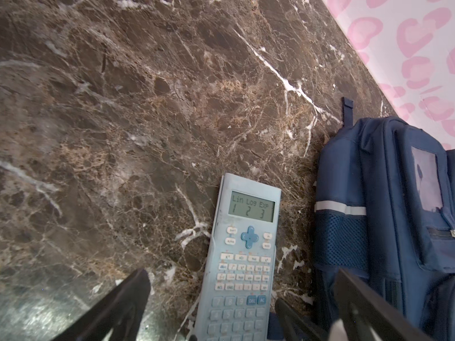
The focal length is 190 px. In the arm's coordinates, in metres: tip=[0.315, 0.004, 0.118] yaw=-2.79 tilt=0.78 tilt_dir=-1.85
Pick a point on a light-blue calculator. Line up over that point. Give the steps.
Light-blue calculator: pixel (243, 250)
Where the gripper would land: (181, 239)
Offset right in the image ≈ 0.061 m
Offset up in the image ≈ -0.014 m
Image right, in the arm's axes = (cos(yaw), sin(yaw)) = (cos(-2.79), sin(-2.79)) = (-0.939, -0.344)
Image up, in the arm's axes = (-sin(yaw), cos(yaw)) = (0.344, -0.939)
Move = offset right × image right + offset up × image up = 0.061 × (-0.939, -0.344) + (-0.014) × (0.344, -0.939) = (-0.062, -0.008) m
Target = tip + move = (0.315, 0.004) + (-0.062, -0.008) = (0.253, -0.004) m
Length of the move = √((-0.062)² + (-0.008)²) = 0.063 m
Lined up before moving (within 0.02 m)? 0.063 ≥ 0.02, so no
